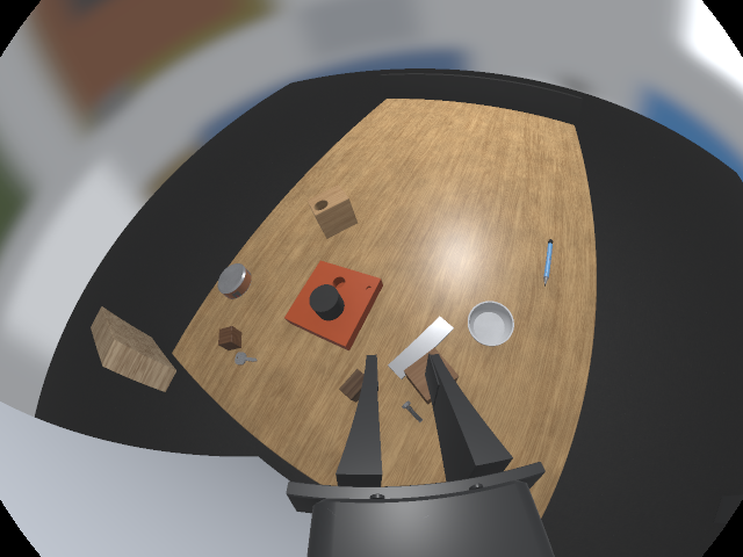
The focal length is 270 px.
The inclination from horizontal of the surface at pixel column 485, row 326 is 0°.
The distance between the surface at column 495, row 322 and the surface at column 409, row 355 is 0.158 m.
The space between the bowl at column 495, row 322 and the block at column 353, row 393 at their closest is 0.175 m.
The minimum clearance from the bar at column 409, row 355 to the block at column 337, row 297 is 0.074 m.
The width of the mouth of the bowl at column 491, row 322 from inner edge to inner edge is 0.075 m.
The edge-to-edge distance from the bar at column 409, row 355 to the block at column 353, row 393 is 0.036 m.
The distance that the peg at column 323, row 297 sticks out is 0.037 m.
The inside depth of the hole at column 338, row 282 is 0.021 m.
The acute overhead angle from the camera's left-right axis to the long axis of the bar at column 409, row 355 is 40°.
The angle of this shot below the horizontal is 55°.
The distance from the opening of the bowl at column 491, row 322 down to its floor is 0.018 m.
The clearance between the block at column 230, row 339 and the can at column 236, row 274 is 0.091 m.
